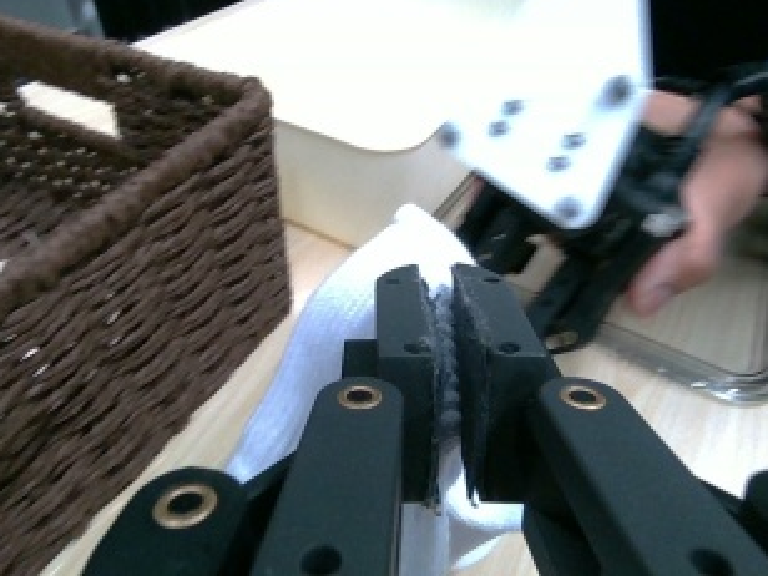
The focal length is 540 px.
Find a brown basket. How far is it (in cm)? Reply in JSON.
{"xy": [31, 397], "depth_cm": 15.8}
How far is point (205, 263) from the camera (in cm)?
20.9
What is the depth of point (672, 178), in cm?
19.6
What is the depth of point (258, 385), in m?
0.253
